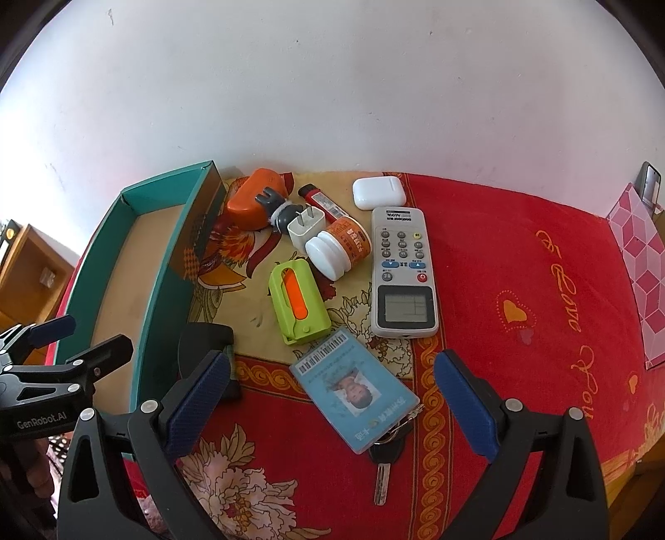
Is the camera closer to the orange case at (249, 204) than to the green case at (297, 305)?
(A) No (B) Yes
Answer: A
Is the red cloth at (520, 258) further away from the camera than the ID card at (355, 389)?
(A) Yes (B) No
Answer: A
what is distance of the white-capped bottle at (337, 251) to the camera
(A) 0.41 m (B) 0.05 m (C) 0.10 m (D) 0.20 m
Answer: D
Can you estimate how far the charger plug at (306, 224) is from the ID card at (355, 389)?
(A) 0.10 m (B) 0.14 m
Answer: B
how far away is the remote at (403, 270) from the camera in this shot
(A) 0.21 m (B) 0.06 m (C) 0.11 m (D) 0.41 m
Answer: A
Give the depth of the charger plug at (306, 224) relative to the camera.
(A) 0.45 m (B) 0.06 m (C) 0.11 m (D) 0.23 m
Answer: D
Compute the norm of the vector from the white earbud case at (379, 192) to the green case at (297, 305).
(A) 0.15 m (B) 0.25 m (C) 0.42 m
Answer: A
